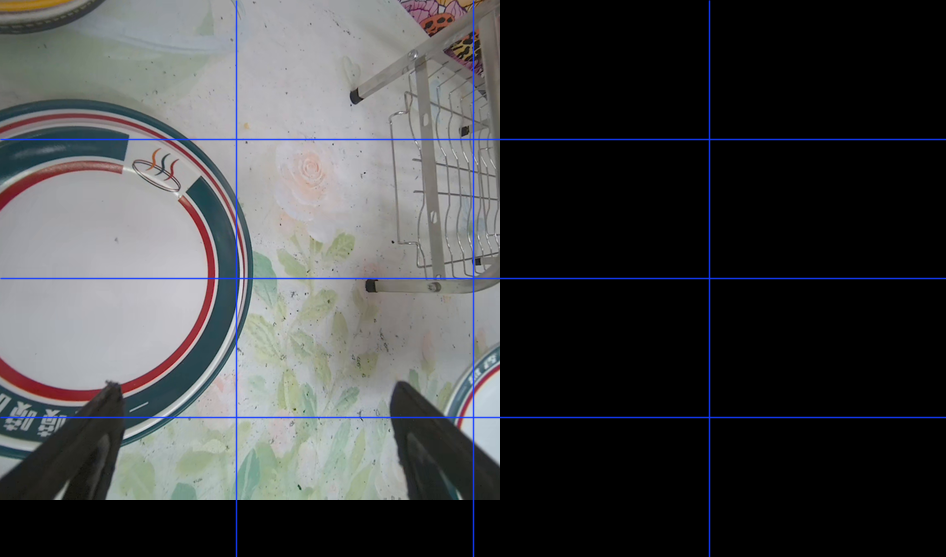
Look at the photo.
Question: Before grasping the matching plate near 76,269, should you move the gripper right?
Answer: No.

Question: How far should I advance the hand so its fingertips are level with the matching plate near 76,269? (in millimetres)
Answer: Around 94 millimeters.

